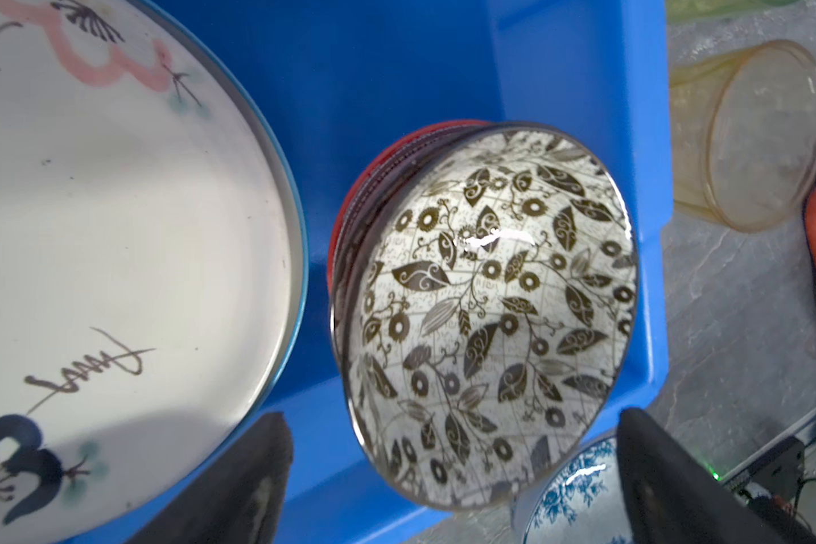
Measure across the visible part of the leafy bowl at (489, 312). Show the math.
Actual size ≈ 11.3 cm
Opposite edges: (392, 485), (581, 144)
Apparent size = √((581 − 392)² + (485 − 144)²) = 390 px
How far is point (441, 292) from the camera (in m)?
0.17
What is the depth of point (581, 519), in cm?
29.0
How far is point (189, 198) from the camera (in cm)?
14.8
